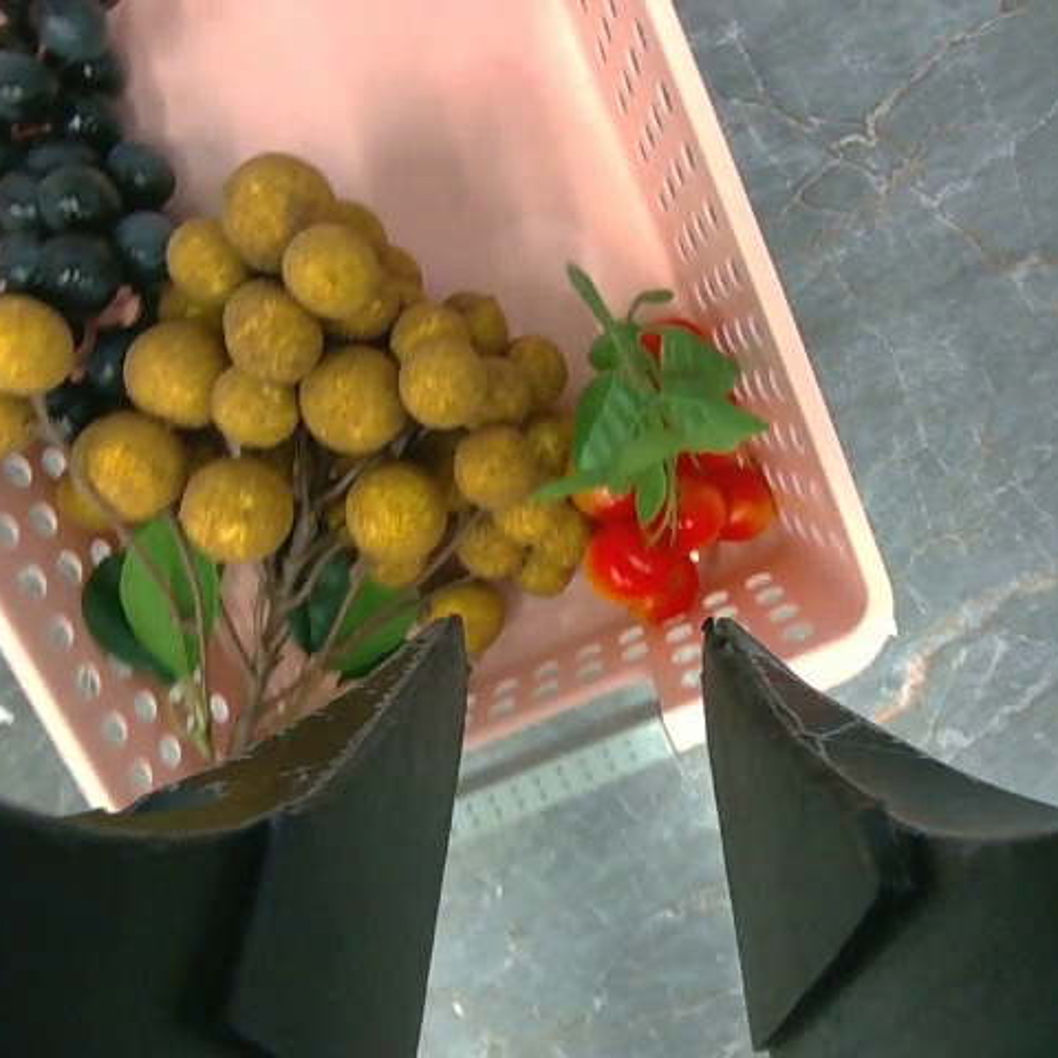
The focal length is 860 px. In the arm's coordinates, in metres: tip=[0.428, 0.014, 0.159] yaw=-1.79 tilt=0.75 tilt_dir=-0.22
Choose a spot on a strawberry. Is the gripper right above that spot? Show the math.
Strawberry: at (671, 519)
Spot straight below the gripper: (584, 540)
Error right in the picture ≈ 0.024 m
Error up in the picture ≈ 0.006 m
Picture right, in the arm's axes = (cos(yaw), sin(yaw)) = (cos(-1.79), sin(-1.79)) = (-0.217, -0.976)
Picture up, in the arm's axes = (-sin(yaw), cos(yaw)) = (0.976, -0.217)
Move = error right · picture right + error up · picture up = 0.024 · (-0.217, -0.976) + 0.006 · (0.976, -0.217) = (0.001, -0.025) m
Target = tip + move = (0.428, 0.014) + (0.001, -0.025) = (0.429, -0.011) m
Length of the move = √(0.001² + (-0.025)²) = 0.025 m
Lined up (within 0.02 m)? 0.025 ≥ 0.02, so no
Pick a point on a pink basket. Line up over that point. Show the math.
Pink basket: at (759, 331)
Spot straight below the gripper: (584, 540)
Error right in the picture ≈ 0.044 m
Error up in the picture ≈ 0.057 m
Picture right, in the arm's axes = (cos(yaw), sin(yaw)) = (cos(-1.79), sin(-1.79)) = (-0.217, -0.976)
Picture up, in the arm's axes = (-sin(yaw), cos(yaw)) = (0.976, -0.217)
Move = error right · picture right + error up · picture up = 0.044 · (-0.217, -0.976) + 0.057 · (0.976, -0.217) = (0.046, -0.055) m
Target = tip + move = (0.428, 0.014) + (0.046, -0.055) = (0.474, -0.041) m
Length of the move = √(0.046² + (-0.055)²) = 0.072 m
Lined up to begin with (within 0.02 m)? 0.072 ≥ 0.02, so no
